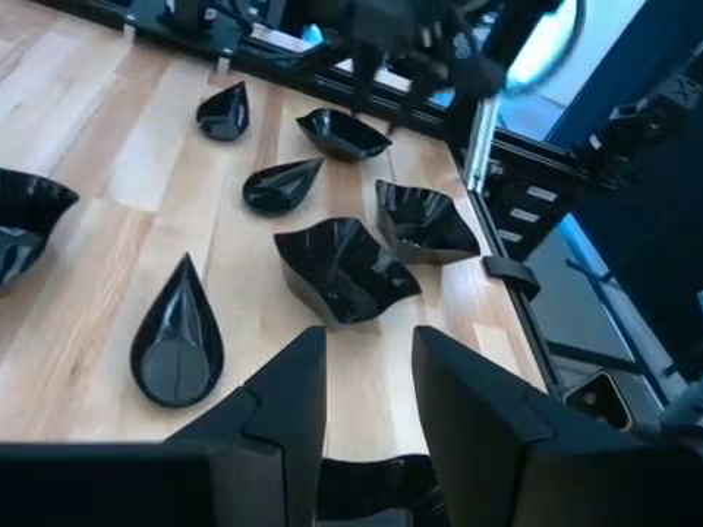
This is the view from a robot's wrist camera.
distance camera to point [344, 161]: 0.512 m.
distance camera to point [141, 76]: 0.476 m.
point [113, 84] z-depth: 0.449 m.
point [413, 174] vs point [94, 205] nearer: Point [94, 205].
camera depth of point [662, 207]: 2.288 m.
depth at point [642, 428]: 0.308 m.
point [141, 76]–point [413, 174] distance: 0.310 m.
